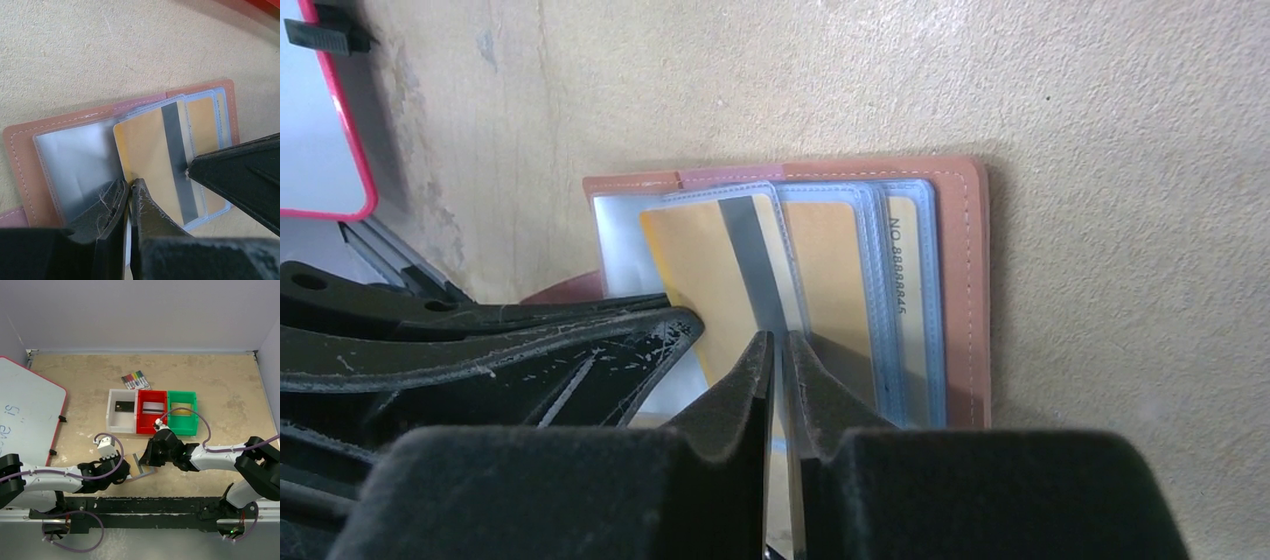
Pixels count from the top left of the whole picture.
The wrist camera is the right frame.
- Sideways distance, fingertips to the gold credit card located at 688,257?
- left 1.2 in
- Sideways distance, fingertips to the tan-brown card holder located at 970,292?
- right 1.8 in
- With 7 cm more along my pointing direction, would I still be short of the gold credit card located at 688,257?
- no
